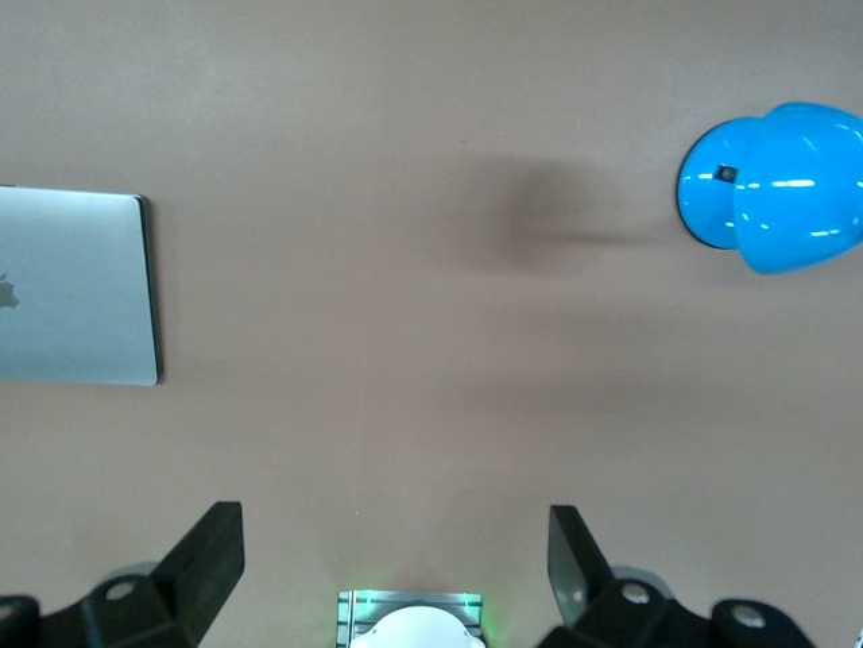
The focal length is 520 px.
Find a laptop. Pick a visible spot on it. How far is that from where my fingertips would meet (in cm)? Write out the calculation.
Where the fingertips would meet: at (400, 516), depth ~ 16.4 cm
Laptop: at (76, 282), depth ~ 55.3 cm
Forward = object depth - fingertip depth = 55.3 - 16.4 = 38.9 cm
Right of the fingertips ~ -37.3 cm
Down from the fingertips ~ -10.6 cm
Straight-line distance = sqrt(forward**2 + right**2 + down**2) = sqrt(38.9**2 + (-37.3)**2 + (-10.6)**2) = 54.9 cm
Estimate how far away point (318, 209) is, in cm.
55.6
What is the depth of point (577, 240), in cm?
58.4
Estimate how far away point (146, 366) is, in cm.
58.4
